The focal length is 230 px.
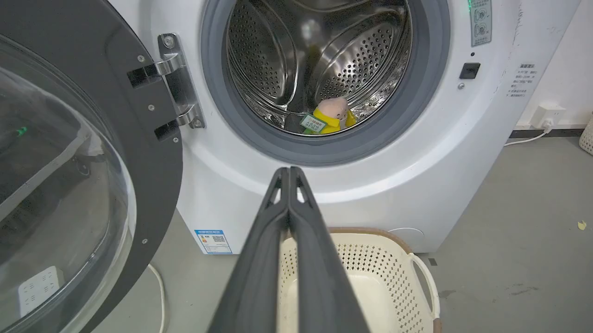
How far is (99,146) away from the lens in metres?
0.25

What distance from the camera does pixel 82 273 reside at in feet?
0.87

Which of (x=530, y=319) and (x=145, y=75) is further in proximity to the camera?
(x=530, y=319)

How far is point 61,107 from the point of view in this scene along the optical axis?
215mm

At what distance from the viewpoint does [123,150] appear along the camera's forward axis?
265 mm

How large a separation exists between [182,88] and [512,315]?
0.81 meters

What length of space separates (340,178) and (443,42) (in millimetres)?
265

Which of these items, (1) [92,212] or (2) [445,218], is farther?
(2) [445,218]

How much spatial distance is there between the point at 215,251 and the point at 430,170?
0.54 meters

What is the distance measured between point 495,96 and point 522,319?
1.686ft

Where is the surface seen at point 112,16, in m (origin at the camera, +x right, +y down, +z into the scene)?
(-0.184, -0.147, 0.222)

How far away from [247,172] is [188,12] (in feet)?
0.88

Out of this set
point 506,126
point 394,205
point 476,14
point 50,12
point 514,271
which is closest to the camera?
point 50,12

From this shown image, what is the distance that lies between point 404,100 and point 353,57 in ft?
1.14

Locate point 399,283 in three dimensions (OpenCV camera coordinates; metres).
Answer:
(0.227, 0.264, 0.476)

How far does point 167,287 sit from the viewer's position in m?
0.57

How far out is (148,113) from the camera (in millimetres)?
281

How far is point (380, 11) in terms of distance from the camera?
1.861 ft

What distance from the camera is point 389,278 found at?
20.12 inches

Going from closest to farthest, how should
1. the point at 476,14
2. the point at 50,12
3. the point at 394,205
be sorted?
1. the point at 50,12
2. the point at 476,14
3. the point at 394,205

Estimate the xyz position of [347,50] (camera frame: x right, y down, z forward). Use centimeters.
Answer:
(15.4, -31.1, 63.4)

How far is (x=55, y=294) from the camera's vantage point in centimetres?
25.2

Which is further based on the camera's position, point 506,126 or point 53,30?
point 506,126
